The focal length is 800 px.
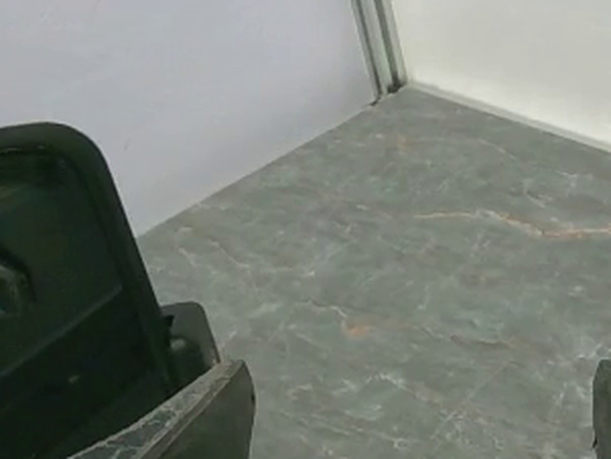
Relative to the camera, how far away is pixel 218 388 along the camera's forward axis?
0.433ft

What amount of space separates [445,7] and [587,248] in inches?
13.10

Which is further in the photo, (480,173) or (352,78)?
(352,78)

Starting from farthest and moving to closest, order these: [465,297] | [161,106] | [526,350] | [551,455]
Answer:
[161,106]
[465,297]
[526,350]
[551,455]

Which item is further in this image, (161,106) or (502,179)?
(161,106)

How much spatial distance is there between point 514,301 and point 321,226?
0.19m

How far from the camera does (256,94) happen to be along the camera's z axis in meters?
0.82

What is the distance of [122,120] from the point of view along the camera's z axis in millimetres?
761

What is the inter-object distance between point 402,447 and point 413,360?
0.227 ft

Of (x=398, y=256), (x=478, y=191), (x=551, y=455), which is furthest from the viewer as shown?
(x=478, y=191)

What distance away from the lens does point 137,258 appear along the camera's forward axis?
0.24m

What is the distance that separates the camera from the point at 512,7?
687 millimetres

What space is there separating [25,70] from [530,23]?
1.395ft

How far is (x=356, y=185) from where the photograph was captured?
26.98 inches

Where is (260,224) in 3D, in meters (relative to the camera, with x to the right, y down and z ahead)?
(-0.035, -0.004, 0.673)

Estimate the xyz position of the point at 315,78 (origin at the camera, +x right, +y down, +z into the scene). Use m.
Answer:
(0.013, -0.158, 0.854)

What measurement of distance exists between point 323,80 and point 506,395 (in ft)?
1.63

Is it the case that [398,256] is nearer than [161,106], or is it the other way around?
[398,256]

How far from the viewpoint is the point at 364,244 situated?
60.8cm

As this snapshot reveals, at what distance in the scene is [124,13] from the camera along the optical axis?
73.0 cm

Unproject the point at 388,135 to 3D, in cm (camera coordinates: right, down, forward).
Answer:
(7.9, -8.8, 74.4)

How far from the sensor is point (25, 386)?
0.27 metres

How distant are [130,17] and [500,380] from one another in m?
0.47
